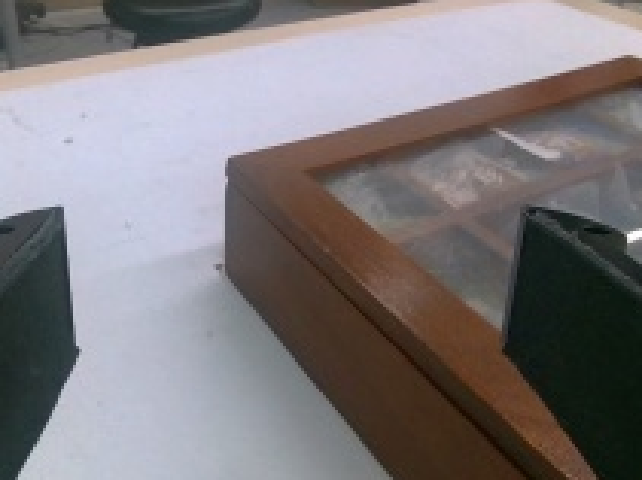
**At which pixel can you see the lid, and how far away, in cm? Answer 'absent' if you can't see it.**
(x=637, y=165), 30.7 cm

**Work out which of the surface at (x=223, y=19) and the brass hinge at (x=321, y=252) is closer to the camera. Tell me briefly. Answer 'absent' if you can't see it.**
absent

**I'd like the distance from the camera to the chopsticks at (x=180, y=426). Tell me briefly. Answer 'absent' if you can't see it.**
absent

